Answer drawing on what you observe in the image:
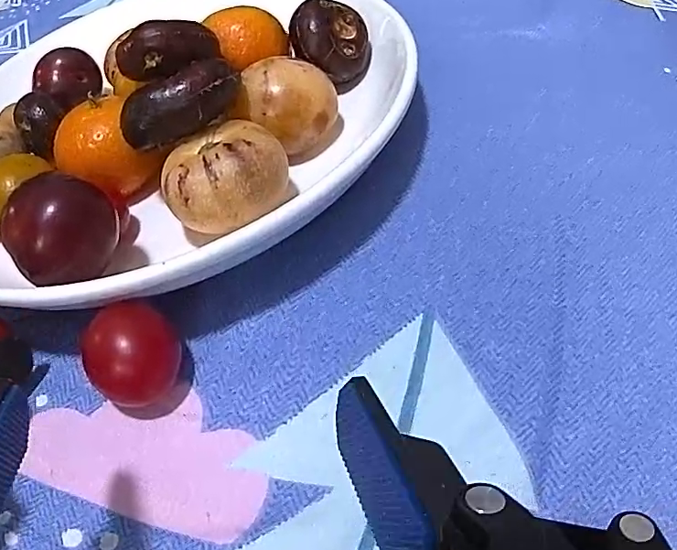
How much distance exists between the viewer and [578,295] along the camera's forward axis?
17.8 centimetres

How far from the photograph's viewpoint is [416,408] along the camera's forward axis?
16.0cm

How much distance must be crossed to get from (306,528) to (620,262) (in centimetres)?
13.6

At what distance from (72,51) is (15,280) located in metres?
0.139

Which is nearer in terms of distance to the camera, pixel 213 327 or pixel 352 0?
pixel 213 327

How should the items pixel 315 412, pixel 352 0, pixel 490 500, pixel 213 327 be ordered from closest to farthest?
pixel 490 500 → pixel 315 412 → pixel 213 327 → pixel 352 0

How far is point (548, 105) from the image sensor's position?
24.2 cm

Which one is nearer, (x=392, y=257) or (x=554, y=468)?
(x=554, y=468)

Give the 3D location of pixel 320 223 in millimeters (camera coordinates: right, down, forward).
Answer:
(-7, -19, 211)

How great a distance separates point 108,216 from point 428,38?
20.7cm

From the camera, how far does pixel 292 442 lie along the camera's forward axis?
6.20 inches

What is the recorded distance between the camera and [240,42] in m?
0.223

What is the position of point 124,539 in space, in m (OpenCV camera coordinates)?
(-0.057, 0.077, 0.141)

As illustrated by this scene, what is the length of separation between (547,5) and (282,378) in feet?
0.900

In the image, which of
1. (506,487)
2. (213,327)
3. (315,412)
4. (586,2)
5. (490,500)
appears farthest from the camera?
(586,2)

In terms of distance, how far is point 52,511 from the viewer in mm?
147

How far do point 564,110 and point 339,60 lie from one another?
10.6 cm

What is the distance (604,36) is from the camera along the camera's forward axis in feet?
0.895

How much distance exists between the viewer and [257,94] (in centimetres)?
20.3

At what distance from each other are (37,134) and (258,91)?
0.341ft

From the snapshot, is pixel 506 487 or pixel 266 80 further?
pixel 266 80

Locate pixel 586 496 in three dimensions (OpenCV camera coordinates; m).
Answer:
(0.072, 0.059, 0.136)

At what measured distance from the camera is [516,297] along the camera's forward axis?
181mm
